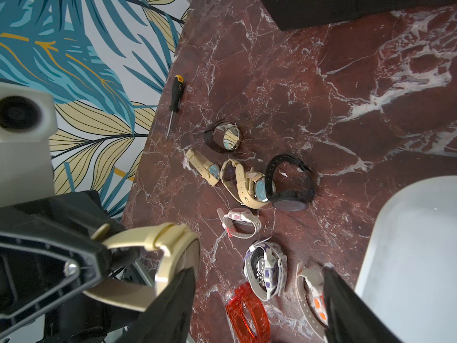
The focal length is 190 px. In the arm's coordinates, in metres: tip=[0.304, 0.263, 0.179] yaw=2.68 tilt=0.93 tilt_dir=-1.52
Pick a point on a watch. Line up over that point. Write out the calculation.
Watch: at (170, 243)
Spot straight below the gripper: (334, 253)
Gap right in the picture ≈ -0.029 m
Gap up in the picture ≈ 0.016 m
Picture right, in the arm's axes = (cos(yaw), sin(yaw)) = (cos(2.68), sin(2.68)) = (-0.895, 0.445)
Picture up, in the arm's axes = (-sin(yaw), cos(yaw)) = (-0.445, -0.895)
Move = gap right · picture right + gap up · picture up = -0.029 · (-0.895, 0.445) + 0.016 · (-0.445, -0.895) = (0.019, -0.027) m
Target = tip + move = (0.304, 0.263) + (0.019, -0.027) = (0.323, 0.236) m
Length of the move = √(0.019² + (-0.027)²) = 0.033 m
Lined up before the move (within 0.02 m)? 0.033 ≥ 0.02, so no
